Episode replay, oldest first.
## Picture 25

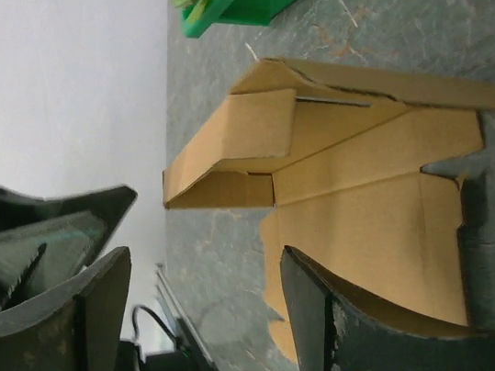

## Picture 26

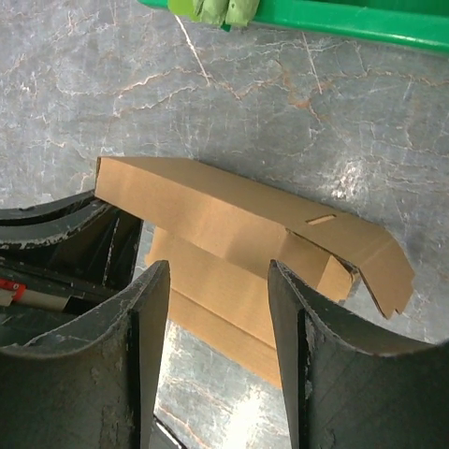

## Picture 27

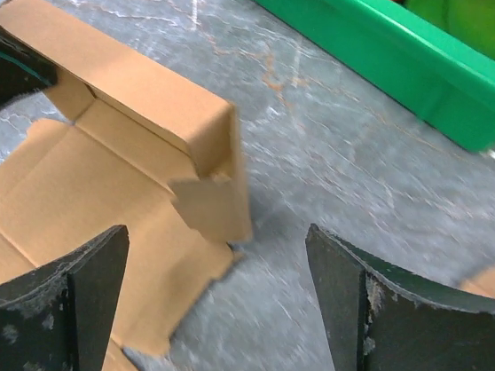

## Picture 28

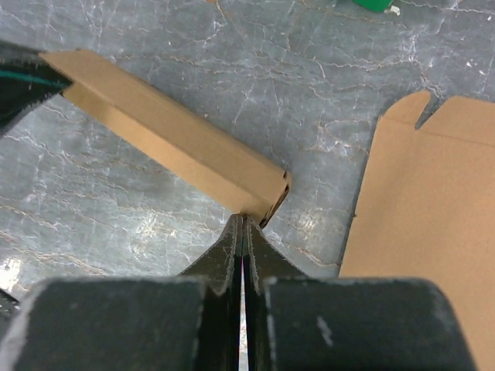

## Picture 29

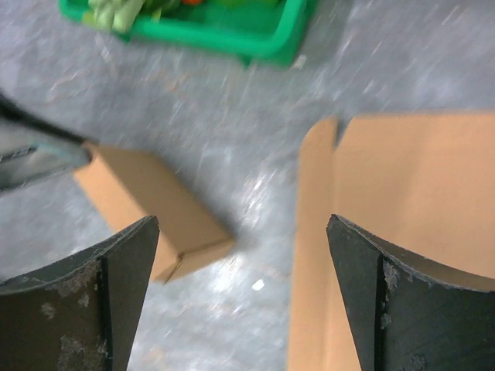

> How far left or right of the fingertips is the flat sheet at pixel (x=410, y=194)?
right by 13.0 centimeters
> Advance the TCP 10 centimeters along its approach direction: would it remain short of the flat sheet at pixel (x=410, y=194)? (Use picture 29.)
no
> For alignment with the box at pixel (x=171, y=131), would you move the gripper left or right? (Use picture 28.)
left
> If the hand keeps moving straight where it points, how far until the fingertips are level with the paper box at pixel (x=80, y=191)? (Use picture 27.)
approx. 5.7 centimeters
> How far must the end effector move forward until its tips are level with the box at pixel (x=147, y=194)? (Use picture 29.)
approx. 6.8 centimeters
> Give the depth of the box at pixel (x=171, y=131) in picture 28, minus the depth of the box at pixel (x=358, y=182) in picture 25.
-3.0 centimeters
